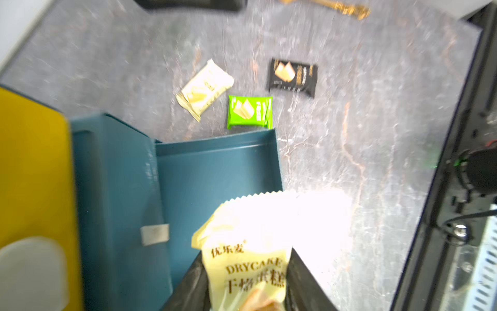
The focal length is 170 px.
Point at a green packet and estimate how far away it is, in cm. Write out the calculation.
Position in the image: (249, 110)
Edge pixels: (228, 112), (271, 112)
Span in the image = 271 - 228 = 43 px
Physical span ~ 6.9 cm
Distance = focal length * physical span / span in the image = 170 * 6.9 / 43 = 27.3 cm
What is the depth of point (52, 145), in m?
0.108
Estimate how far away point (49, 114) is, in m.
0.110
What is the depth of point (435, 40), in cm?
31.6
